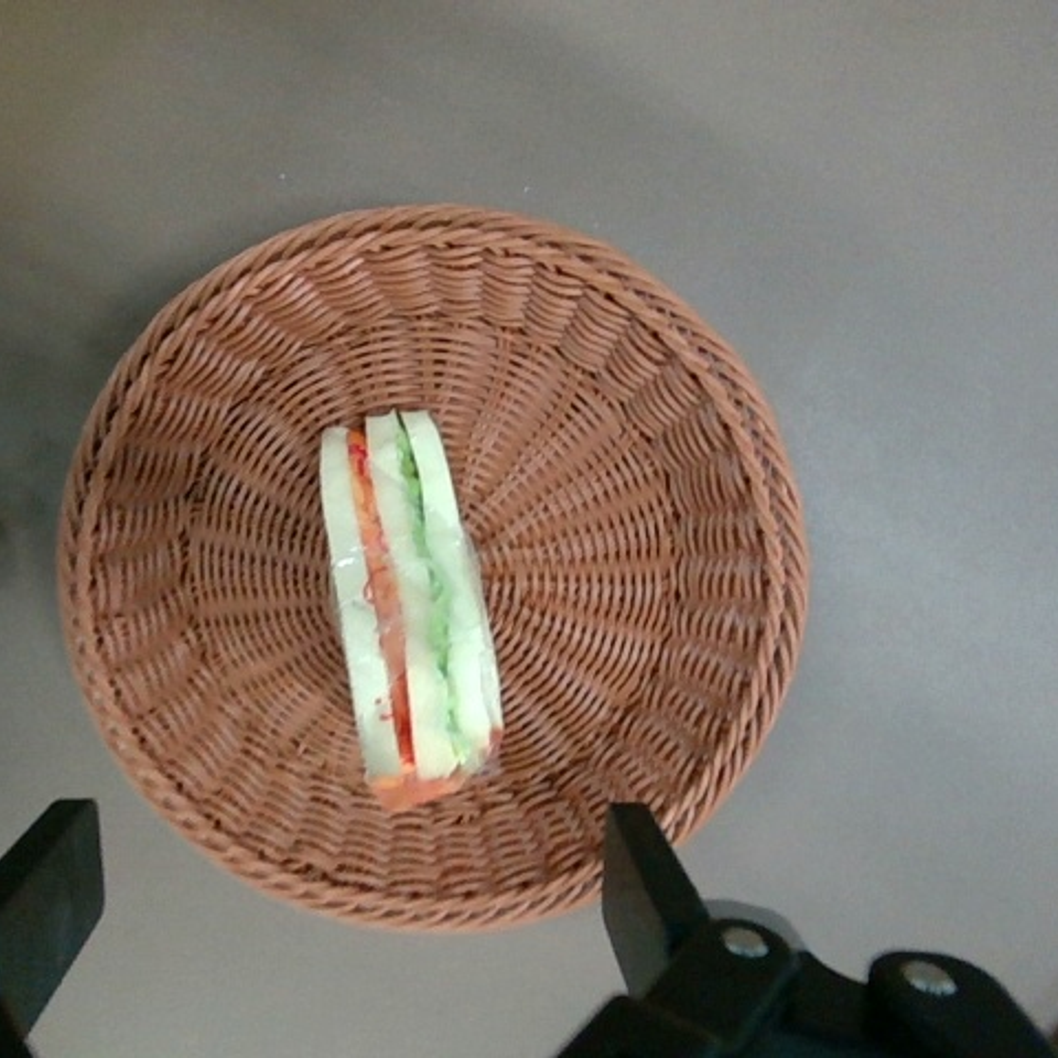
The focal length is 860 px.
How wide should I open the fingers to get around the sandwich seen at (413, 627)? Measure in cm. I'd estimate 5.0 centimetres.
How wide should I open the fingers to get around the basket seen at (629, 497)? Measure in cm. I'd estimate 29.0 centimetres.
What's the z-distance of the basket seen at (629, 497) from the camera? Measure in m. The depth is 0.362 metres.
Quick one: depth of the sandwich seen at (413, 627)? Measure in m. The camera is 0.289 metres from the sandwich seen at (413, 627).
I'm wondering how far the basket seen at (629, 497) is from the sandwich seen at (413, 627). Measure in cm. They're about 12.6 centimetres apart.
